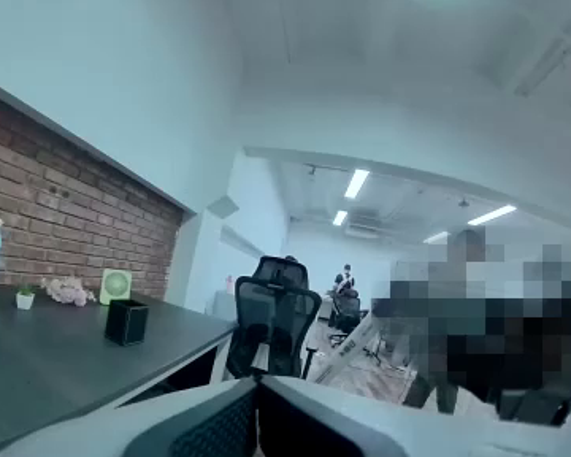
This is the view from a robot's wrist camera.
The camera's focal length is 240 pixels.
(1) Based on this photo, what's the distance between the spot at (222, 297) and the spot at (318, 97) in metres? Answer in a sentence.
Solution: The distance separating the spot at (222, 297) and the spot at (318, 97) is roughly 2.24 meters.
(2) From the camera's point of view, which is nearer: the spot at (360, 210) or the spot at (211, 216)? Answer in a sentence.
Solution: When the spot at (360, 210) and the spot at (211, 216) are compared by distance to the camera, the closer is the spot at (211, 216).
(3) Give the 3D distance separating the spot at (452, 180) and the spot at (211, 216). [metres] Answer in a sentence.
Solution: The spot at (452, 180) and the spot at (211, 216) are 2.12 meters apart.
